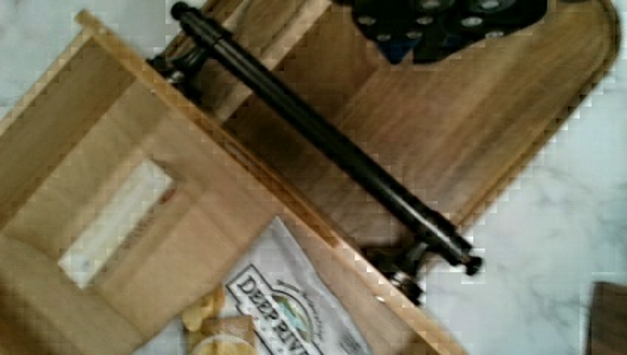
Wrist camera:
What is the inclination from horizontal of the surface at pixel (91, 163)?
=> 3 degrees.
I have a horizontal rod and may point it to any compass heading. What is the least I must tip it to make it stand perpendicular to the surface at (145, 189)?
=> 86 degrees.
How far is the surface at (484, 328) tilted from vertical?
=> 90 degrees.
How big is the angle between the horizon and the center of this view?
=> 81 degrees.
